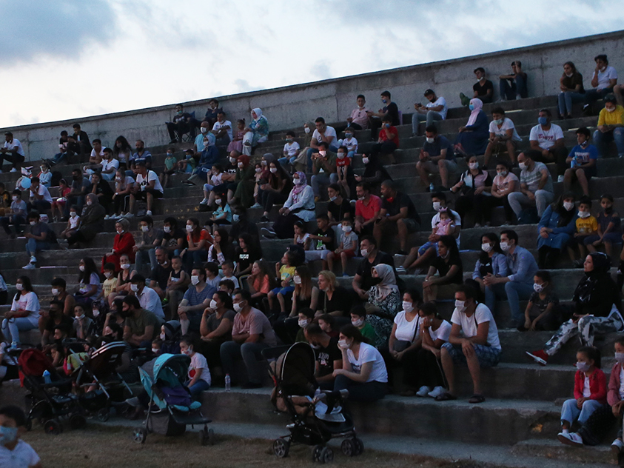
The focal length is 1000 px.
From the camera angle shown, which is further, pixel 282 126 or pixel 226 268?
pixel 282 126

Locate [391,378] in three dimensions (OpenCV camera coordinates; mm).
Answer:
(944, 1742, 12178)

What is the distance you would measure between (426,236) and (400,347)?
379 centimetres

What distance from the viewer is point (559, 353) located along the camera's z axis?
37.6ft

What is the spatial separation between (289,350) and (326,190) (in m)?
7.03

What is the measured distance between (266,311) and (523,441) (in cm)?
514

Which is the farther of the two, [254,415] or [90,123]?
[90,123]

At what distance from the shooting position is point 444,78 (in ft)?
72.4

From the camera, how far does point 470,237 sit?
48.1ft

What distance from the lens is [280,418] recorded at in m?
12.1

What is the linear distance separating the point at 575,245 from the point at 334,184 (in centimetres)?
472

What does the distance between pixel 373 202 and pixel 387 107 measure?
5807 millimetres

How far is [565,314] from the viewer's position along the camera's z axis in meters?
12.1

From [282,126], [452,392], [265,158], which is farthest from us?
[282,126]

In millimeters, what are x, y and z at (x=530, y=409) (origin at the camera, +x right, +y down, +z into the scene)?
(2197, 1766, 10302)

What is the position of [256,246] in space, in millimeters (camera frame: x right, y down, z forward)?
(-894, 191, 15857)

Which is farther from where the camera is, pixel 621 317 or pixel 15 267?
pixel 15 267

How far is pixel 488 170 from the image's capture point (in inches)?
622

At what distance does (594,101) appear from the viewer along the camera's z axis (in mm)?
17766

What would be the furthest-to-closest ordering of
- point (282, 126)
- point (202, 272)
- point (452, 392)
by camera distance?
point (282, 126) → point (202, 272) → point (452, 392)

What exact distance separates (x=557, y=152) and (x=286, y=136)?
313 inches

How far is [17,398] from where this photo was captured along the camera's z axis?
15.0m

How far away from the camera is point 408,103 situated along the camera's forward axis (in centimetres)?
2247
